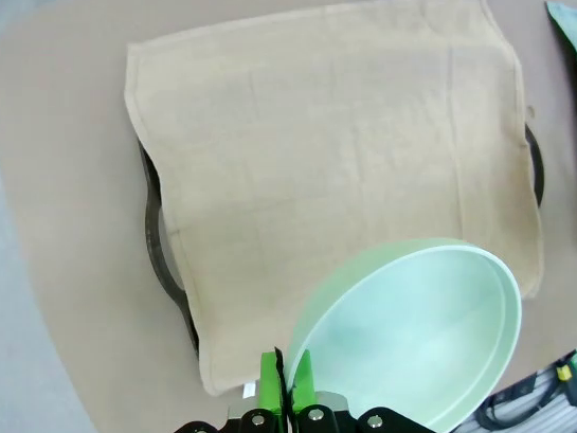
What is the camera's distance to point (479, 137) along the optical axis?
1.262ft

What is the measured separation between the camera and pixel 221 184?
0.350 metres

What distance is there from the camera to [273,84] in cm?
34.4

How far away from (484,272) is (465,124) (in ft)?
0.878

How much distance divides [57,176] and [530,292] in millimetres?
544

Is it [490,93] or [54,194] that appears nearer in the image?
[54,194]

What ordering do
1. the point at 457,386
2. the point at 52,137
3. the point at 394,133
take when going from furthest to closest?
the point at 394,133, the point at 52,137, the point at 457,386

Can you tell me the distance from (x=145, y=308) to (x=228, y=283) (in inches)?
3.42

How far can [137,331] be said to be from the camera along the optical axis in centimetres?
35.3

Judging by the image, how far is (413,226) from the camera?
388mm

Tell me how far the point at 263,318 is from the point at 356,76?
25.6 cm

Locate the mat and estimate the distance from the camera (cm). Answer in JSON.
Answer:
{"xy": [329, 130], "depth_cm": 36.1}

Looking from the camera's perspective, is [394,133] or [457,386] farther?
[394,133]

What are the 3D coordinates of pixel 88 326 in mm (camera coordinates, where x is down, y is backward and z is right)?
(111, -343, -203)

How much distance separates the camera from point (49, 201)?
320 millimetres

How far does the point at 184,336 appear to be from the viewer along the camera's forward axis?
0.362 metres

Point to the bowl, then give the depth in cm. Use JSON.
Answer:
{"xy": [414, 332], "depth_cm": 18.2}

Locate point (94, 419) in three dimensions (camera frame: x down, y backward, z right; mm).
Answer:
(231, -356, -219)

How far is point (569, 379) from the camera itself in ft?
1.948
